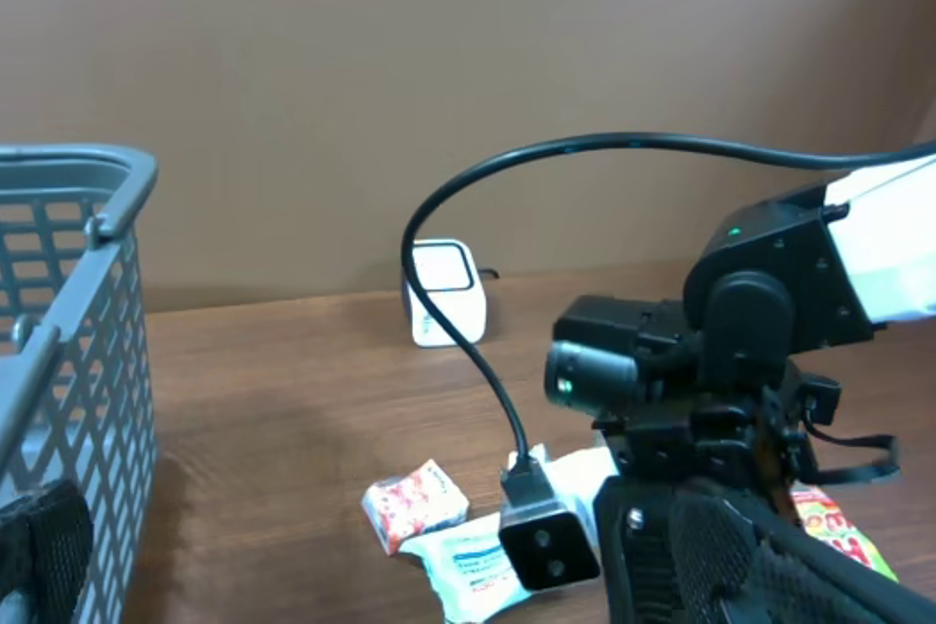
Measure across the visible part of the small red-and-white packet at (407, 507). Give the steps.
True size ≈ 7.4 cm
Endpoints: (372, 524), (455, 485)
Apparent size = sqrt((455 - 372)^2 + (524 - 485)^2) = 92 px
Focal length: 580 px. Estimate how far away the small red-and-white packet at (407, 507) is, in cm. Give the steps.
Distance from the camera = focal length * true size / apparent size = 580 * 7.4 / 92 = 46.7 cm
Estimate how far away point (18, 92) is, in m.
0.590
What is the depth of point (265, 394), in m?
0.615
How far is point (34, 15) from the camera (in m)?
0.558
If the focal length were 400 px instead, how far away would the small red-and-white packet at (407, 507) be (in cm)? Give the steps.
Distance from the camera = focal length * true size / apparent size = 400 * 7.4 / 92 = 32.2 cm
